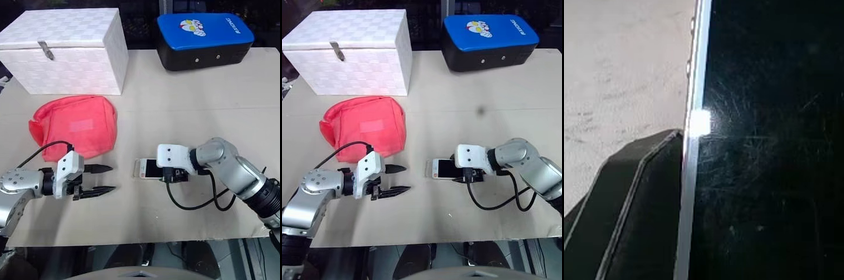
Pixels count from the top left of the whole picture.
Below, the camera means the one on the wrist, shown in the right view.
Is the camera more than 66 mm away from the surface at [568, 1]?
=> Yes
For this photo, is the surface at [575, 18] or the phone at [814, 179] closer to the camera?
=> The phone at [814, 179]
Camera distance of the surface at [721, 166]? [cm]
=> 10 cm
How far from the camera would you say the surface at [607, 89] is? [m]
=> 0.11 m
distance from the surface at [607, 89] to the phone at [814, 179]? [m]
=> 0.05 m
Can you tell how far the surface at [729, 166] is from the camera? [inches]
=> 4 in
